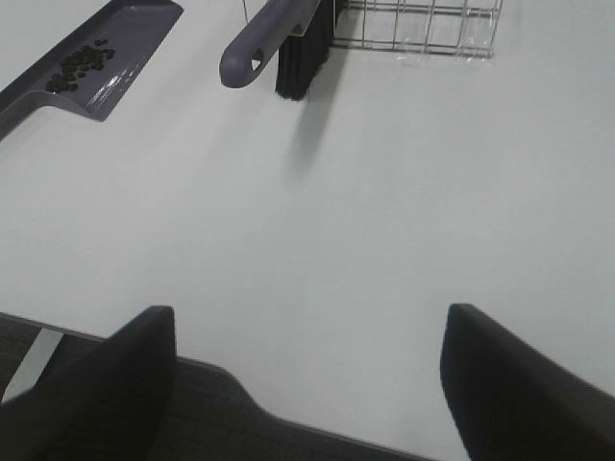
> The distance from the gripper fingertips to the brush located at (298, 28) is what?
40.9 cm
